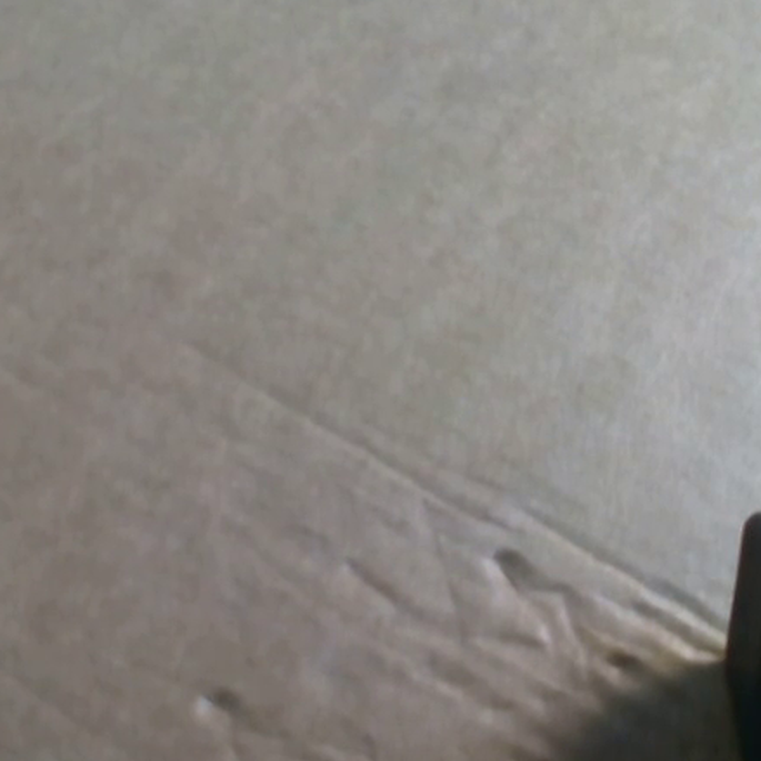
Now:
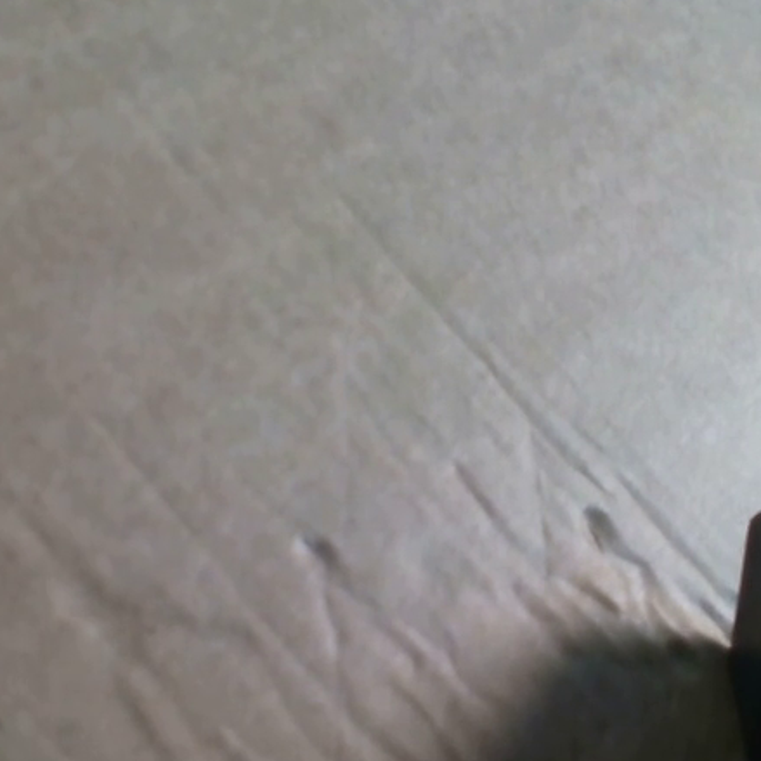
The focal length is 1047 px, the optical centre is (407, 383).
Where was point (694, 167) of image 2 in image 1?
[548, 162]
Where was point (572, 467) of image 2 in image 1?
[473, 518]
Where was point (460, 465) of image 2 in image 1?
[353, 561]
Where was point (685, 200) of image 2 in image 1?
[545, 200]
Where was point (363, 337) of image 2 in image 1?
[234, 471]
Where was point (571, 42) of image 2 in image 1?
[393, 90]
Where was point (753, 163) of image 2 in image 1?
[613, 131]
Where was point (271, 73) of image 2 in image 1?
[96, 253]
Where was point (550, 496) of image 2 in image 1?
[453, 557]
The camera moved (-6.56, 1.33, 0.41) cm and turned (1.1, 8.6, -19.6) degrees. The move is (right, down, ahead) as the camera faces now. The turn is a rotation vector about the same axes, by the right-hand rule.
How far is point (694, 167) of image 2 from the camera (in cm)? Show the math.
Match in image 1: (548, 162)
Lens distortion: small
Corrected for the turn = (548, 162) rotated by (-1.1, -8.6, 19.6) degrees = (454, 218)
Shift in x = 454 - 694 = -240 px
Pixels from centre = 454 - 407 = 47 px
Depth = (focal length * move right - pixels from centre * move ahead) / shift = (1047 * (-6.56) - 47 * 0.41) / (-240) = (-6868.32 - 19.27) / (-240) = -6887.59 / (-240) = 28.7 cm
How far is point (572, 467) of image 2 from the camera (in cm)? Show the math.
Match in image 1: (473, 518)
Lens distortion: small
Corrected for the turn = (473, 518) rotated by (-1.1, -8.6, 19.6) degrees = (265, 527)
Shift in x = 265 - 572 = -307 px
Pixels from centre = 265 - 407 = -142 px
Depth = (focal length * move right - pixels from centre * move ahead) / shift = (1047 * (-6.56) - (-142) * 0.41) / (-307) = (-6868.32 - (-58.22)) / (-307) = -6810.1 / (-307) = 22.2 cm
